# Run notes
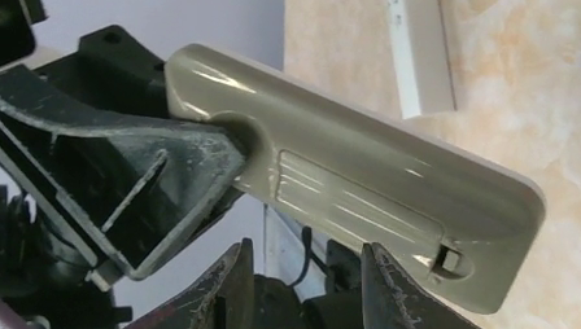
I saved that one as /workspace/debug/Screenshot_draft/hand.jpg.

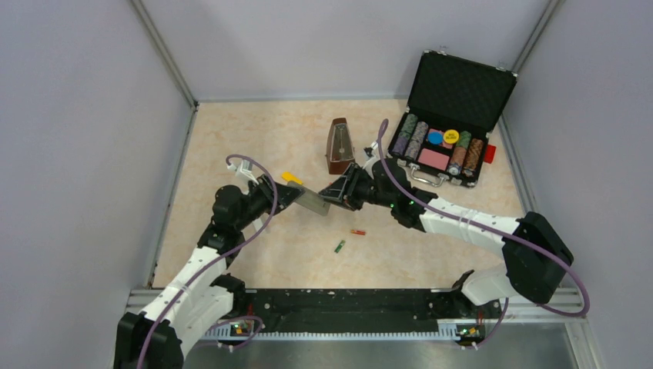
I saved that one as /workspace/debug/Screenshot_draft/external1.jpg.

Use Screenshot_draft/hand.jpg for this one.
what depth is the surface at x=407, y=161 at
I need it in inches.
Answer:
6.2 in
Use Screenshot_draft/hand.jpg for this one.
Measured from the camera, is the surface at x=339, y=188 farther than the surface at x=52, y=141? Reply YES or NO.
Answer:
NO
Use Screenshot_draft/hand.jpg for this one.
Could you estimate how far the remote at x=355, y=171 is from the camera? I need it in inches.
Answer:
6.5 in
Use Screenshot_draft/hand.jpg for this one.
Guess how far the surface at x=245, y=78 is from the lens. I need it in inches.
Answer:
7.0 in
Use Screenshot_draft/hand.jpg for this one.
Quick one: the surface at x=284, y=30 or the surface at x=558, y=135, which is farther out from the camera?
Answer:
The surface at x=284, y=30
